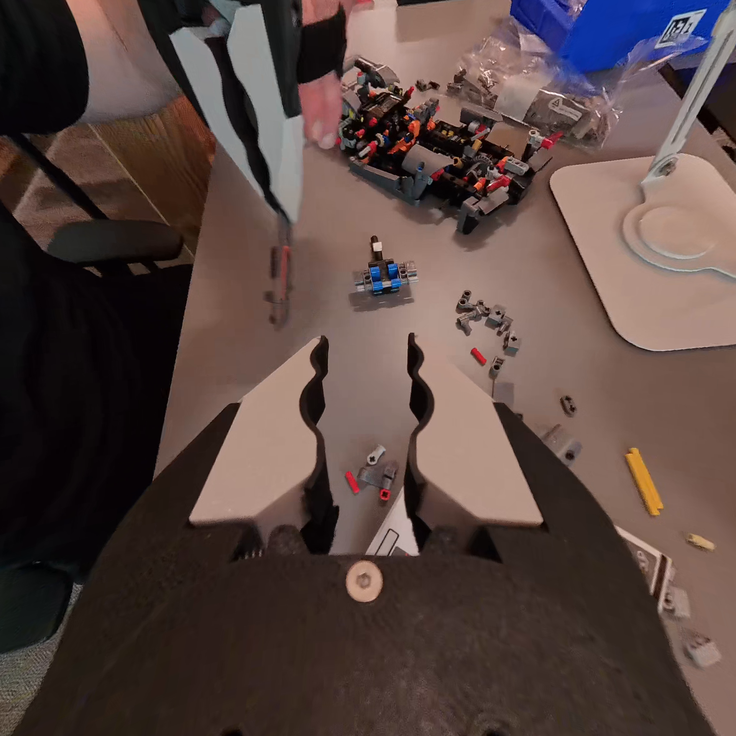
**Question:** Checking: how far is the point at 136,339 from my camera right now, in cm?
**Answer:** That's 38.0 cm.

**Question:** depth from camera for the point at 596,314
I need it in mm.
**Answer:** Maybe 270 mm.

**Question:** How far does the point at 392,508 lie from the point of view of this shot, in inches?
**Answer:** Close to 8.4 in.

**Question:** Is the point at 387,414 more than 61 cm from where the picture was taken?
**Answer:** no

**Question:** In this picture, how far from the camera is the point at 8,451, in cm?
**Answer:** Estimated at 25.2 cm.

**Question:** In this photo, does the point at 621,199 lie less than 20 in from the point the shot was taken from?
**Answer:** yes

